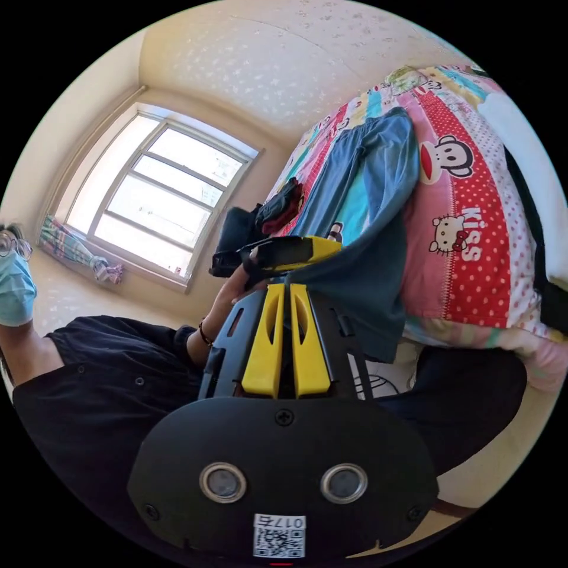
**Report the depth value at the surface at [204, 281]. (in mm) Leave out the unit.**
1451

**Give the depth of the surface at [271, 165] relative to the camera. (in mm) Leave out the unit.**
1448

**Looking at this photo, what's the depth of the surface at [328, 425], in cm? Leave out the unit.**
4.1

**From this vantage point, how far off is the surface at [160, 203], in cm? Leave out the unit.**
124.6

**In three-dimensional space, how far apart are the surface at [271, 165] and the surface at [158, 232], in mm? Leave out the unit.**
1342

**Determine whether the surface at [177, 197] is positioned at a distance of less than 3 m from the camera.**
yes

